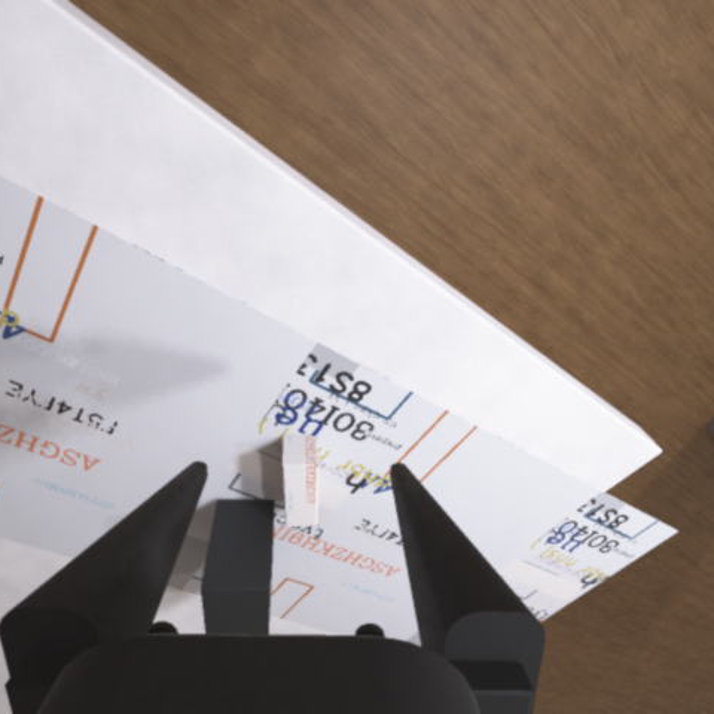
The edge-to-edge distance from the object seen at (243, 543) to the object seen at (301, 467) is 0.9 centimeters.
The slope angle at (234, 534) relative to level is 90 degrees.
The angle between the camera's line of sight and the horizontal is 57 degrees.
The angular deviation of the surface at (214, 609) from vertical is 90 degrees.
